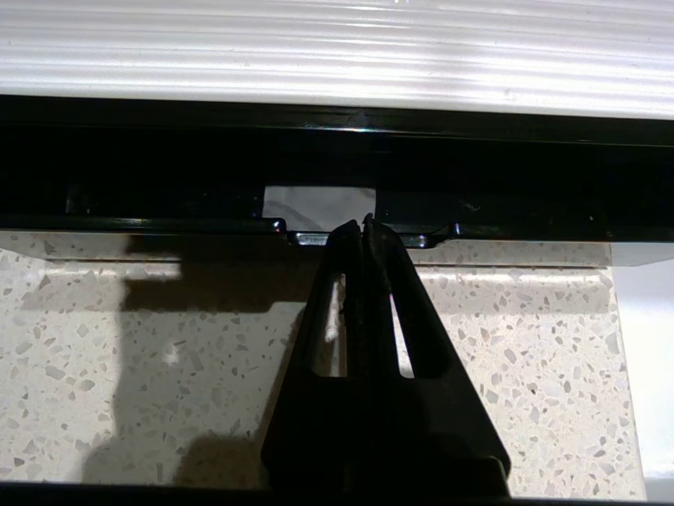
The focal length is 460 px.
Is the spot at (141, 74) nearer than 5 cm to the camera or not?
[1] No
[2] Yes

1

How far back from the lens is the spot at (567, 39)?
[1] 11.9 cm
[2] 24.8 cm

1

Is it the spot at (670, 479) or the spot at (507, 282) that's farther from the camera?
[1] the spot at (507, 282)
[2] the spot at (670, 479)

2

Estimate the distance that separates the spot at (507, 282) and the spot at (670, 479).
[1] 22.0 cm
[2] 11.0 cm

1

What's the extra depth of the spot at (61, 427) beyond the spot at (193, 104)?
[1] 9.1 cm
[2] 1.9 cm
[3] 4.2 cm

3

